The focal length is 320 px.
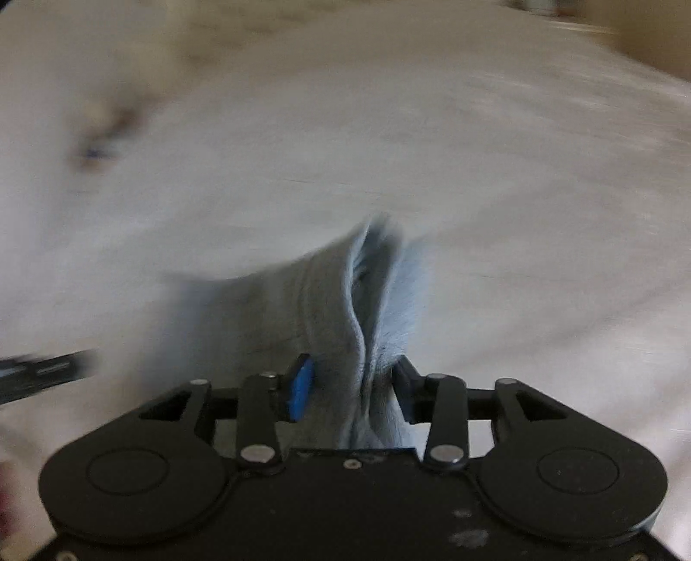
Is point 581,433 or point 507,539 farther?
point 581,433

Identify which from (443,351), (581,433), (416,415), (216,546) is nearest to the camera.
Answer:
(216,546)

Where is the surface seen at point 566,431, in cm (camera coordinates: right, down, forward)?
(4.9, 3.2, 5.7)

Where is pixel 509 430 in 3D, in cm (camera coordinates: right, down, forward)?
(3.7, 3.2, 6.4)

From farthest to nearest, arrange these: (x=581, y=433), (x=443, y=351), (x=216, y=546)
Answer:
(x=443, y=351) > (x=581, y=433) > (x=216, y=546)

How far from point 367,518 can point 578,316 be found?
0.731ft

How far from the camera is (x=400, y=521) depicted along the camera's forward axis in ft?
0.137

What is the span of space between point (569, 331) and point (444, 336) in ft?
0.308

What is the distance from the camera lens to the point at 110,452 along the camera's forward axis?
0.047 m

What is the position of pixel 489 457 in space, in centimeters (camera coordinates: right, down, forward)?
(2.7, 3.3, 5.4)

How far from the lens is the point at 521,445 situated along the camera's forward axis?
0.056m

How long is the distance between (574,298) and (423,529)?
0.227 metres

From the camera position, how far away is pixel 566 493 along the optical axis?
40 millimetres

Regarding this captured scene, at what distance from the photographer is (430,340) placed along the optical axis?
8.61 inches

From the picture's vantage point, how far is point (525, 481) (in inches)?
1.78

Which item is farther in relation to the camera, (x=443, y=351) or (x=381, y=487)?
(x=443, y=351)

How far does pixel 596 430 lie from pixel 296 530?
0.222 feet

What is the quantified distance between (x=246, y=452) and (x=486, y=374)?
176 millimetres

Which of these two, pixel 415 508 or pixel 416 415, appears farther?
pixel 416 415

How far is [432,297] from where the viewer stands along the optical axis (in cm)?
23.6

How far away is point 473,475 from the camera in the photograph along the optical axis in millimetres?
51

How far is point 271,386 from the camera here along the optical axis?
0.093m
